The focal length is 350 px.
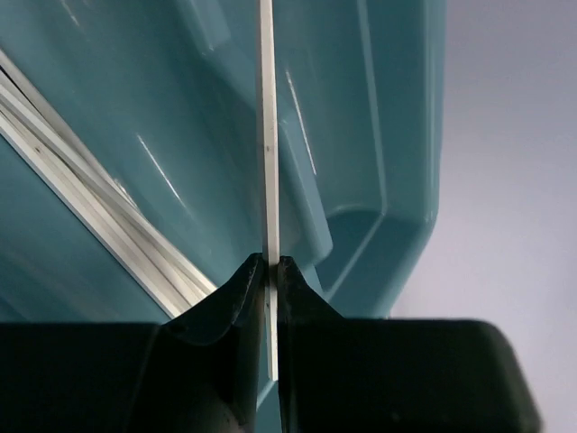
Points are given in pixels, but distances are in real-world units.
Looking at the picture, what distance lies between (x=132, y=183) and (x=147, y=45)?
6.4 cm

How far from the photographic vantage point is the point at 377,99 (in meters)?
0.243

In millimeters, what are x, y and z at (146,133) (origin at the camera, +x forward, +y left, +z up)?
(162, 64, 41)

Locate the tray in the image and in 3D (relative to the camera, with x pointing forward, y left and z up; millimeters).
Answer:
[379,135], at (263, -70, 64)

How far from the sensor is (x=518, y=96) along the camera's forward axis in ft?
0.897

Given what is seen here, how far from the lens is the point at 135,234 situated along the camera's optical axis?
180 millimetres

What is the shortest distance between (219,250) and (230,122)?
8.9 cm

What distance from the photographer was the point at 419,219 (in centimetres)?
30.0

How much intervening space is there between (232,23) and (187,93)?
0.034 m

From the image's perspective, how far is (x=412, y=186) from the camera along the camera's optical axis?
283 millimetres

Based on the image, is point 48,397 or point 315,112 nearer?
point 48,397

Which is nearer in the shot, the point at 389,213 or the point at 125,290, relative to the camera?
the point at 125,290

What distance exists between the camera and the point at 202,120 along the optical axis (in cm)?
16.0

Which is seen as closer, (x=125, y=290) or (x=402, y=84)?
(x=125, y=290)

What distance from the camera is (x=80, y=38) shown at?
0.132 m

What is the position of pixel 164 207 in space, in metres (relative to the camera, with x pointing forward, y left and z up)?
(0.186, 0.064, 0.007)

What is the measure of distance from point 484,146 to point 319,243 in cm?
22.1

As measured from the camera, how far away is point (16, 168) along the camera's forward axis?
135mm
